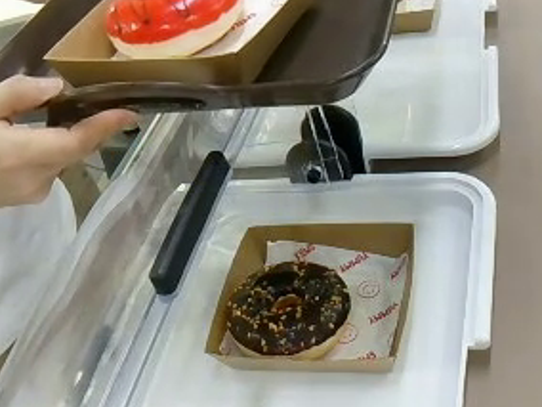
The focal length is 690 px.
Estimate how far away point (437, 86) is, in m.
0.721
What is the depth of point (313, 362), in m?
0.475
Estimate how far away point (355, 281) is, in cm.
54.2
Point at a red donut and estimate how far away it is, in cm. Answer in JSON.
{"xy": [184, 6], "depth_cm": 41.1}
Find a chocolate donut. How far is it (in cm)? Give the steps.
Location: (289, 312)
Endpoints: (228, 310), (350, 310)
Size in pixels = 350 − 228 = 122 px
Physical size ≈ 9.2 cm
Depth = focal length × physical size ÷ size in pixels = 690 × 9.2 ÷ 122 = 52.0 cm
